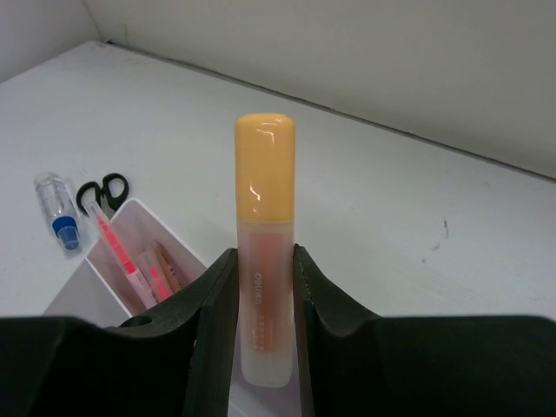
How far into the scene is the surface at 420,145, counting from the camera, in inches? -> 17.3 inches
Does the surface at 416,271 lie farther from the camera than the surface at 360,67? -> no
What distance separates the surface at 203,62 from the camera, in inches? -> 25.2 inches
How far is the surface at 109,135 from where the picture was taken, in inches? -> 20.4 inches
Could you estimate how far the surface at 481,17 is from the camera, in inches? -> 13.3 inches
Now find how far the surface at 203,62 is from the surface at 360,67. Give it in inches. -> 12.8 inches
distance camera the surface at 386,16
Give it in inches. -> 15.4 inches
